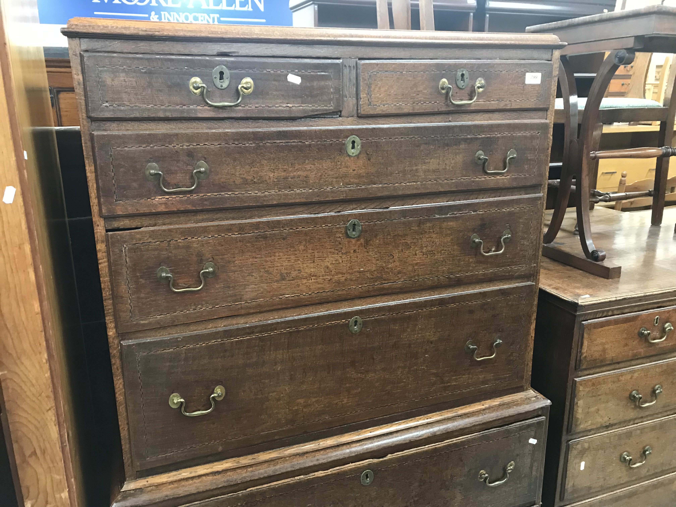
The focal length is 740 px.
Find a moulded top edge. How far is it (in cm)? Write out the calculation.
Position in the image: (294, 34)
Edge pixels: (65, 28), (562, 45)
Span in the image = √((562 − 65)² + (45 − 28)²) = 497 px
Physical span ≈ 106.1 cm
Distance = focal length × physical span ÷ span in the image = 740 × 106.1 ÷ 497 = 158.0 cm
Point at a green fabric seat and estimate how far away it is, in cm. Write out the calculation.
Position in the image: (614, 103)
Edge pixels: (556, 103), (660, 103)
Span in the image = 660 − 556 = 104 px
Physical span ≈ 37.8 cm
Distance = focal length × physical span ÷ span in the image = 740 × 37.8 ÷ 104 = 269.0 cm
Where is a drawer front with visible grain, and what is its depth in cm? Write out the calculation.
Position in the image: (313, 165)
Edge pixels: (96, 175), (546, 151)
Span in the image = √((546 − 96)² + (175 − 151)²) = 451 px
Physical span ≈ 101.4 cm
Distance = focal length × physical span ÷ span in the image = 740 × 101.4 ÷ 451 = 166.4 cm
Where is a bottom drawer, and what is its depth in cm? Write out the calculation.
Position in the image: (321, 371)
Edge pixels: (128, 412), (527, 330)
Span in the image = √((527 − 128)² + (412 − 330)²) = 407 px
Physical span ≈ 99.4 cm
Distance = focal length × physical span ÷ span in the image = 740 × 99.4 ÷ 407 = 180.7 cm
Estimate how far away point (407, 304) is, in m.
1.834
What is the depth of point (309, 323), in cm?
176.4
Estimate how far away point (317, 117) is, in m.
1.658
